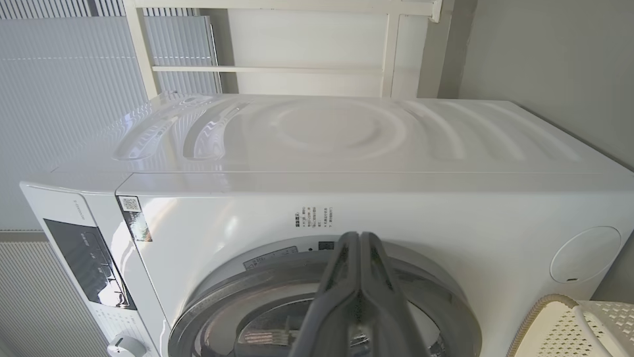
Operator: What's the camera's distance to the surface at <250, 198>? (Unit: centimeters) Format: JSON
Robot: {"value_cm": 37.3}
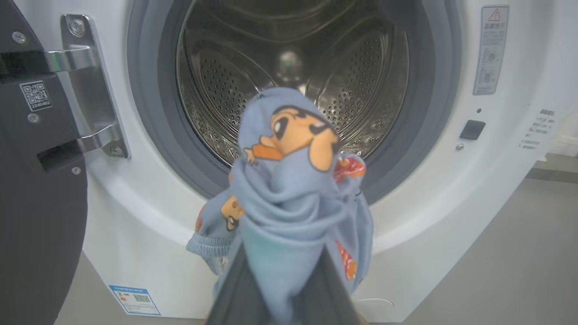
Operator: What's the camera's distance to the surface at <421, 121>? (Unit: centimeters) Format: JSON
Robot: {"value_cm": 23.1}
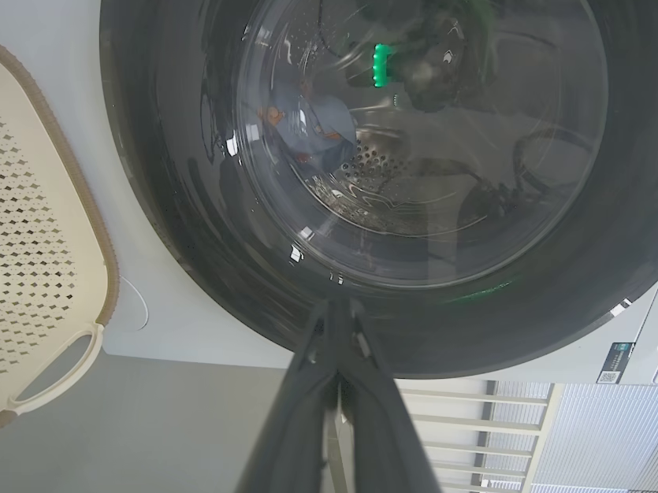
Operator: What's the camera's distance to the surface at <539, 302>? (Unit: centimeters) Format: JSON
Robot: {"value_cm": 31.8}
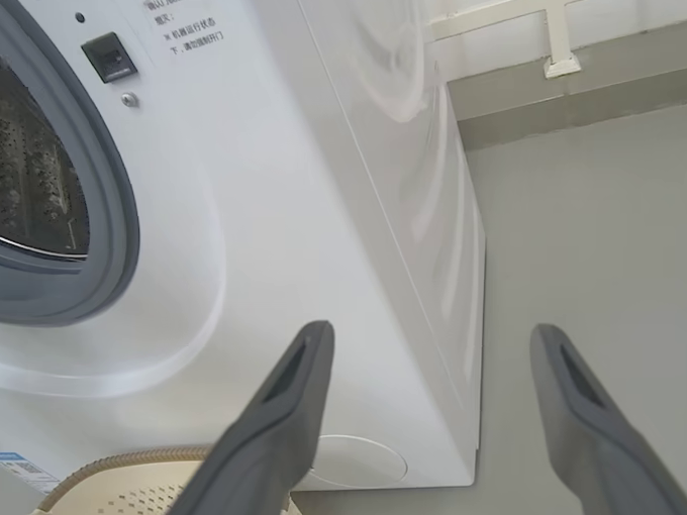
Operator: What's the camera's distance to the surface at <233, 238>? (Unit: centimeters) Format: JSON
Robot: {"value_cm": 30.7}
